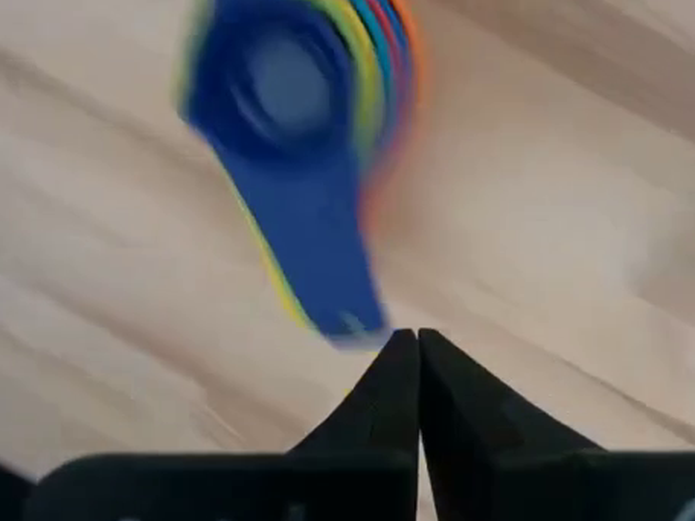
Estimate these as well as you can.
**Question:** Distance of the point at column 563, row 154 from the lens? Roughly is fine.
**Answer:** about 20 cm

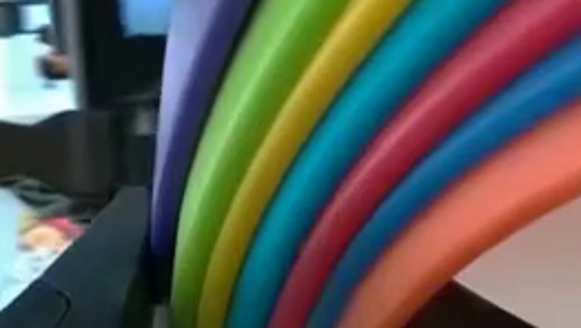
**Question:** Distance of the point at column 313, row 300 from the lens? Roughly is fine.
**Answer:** about 8 cm

